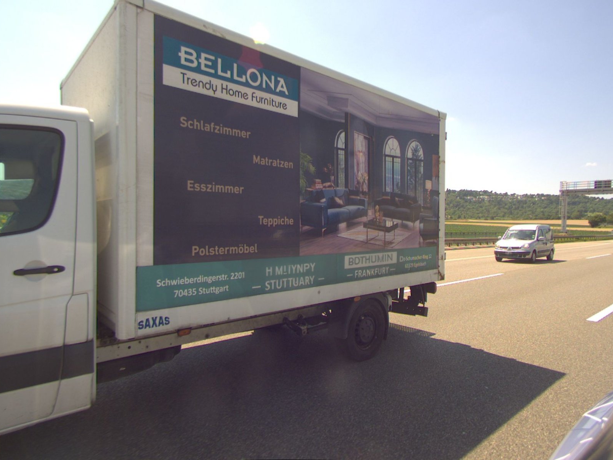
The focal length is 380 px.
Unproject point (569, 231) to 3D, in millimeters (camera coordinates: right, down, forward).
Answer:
(35700, 207, 53178)

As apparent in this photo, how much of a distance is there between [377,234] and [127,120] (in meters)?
2.74

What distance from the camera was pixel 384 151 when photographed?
14.2ft

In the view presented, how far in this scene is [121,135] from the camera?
264 centimetres

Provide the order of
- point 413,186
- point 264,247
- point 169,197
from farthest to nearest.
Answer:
point 413,186
point 264,247
point 169,197

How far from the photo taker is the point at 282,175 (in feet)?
10.9

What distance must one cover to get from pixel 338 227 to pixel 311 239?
40 cm

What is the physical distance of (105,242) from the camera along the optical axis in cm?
252

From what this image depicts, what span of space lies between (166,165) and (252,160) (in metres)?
0.69

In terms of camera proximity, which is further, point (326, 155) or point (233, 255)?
point (326, 155)

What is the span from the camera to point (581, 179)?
5261 cm

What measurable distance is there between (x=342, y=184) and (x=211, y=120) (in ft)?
5.16

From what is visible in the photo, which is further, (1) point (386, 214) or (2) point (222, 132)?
(1) point (386, 214)

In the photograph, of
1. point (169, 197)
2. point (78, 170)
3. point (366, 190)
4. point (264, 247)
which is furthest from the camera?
point (366, 190)

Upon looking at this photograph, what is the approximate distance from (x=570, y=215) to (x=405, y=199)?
60491 millimetres

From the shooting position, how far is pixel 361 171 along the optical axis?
4050 millimetres

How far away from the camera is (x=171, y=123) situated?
9.56 feet

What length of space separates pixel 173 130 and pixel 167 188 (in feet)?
1.70

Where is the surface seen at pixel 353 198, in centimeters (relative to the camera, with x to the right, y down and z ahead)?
(49, -31, 398)

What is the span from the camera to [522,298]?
837cm

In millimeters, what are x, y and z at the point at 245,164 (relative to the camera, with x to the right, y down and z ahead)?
(-500, -514, 3069)

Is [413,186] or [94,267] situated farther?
[413,186]

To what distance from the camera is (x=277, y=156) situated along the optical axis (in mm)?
3295
